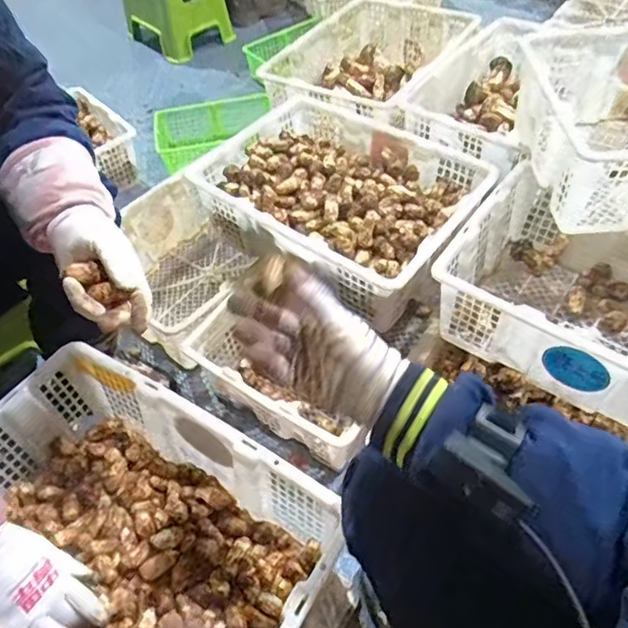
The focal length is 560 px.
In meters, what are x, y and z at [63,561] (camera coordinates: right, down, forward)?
(-0.295, 0.292, 0.655)

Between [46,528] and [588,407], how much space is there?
0.81 metres

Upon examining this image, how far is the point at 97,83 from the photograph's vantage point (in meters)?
2.05

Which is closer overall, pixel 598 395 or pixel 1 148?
pixel 1 148

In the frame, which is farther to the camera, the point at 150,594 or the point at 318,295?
the point at 150,594

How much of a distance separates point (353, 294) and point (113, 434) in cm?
45.3

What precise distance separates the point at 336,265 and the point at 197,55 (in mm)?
1600

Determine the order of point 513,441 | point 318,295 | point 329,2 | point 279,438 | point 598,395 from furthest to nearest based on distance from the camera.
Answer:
point 329,2 > point 279,438 > point 598,395 > point 318,295 > point 513,441

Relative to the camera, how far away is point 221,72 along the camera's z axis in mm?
2035

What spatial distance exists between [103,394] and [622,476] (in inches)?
28.31

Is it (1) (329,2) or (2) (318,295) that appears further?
(1) (329,2)

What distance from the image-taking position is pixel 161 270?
1.38m

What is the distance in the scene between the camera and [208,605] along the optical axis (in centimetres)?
68.4

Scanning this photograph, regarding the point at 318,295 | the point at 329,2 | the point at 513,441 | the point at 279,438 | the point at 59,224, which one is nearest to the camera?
the point at 513,441

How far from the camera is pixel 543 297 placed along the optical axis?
1.04m

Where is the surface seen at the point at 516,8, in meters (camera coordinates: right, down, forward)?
(0.858, -1.295, 2.397)

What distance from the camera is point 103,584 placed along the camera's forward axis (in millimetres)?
699

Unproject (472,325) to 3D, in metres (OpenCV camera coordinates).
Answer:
(0.255, 0.019, 0.909)

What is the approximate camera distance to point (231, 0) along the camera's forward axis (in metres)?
2.31

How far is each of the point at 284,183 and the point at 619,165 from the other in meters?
0.57

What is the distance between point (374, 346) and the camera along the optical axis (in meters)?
0.45

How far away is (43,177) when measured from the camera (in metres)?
0.64

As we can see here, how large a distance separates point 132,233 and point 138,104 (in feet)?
2.98
